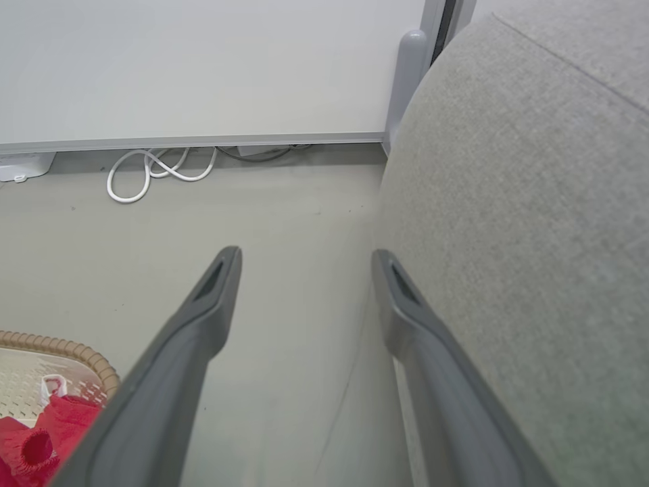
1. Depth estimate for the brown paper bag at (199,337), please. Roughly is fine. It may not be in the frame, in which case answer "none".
none
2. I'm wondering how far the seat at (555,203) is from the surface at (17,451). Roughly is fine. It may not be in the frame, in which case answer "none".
Around 0.38 metres.
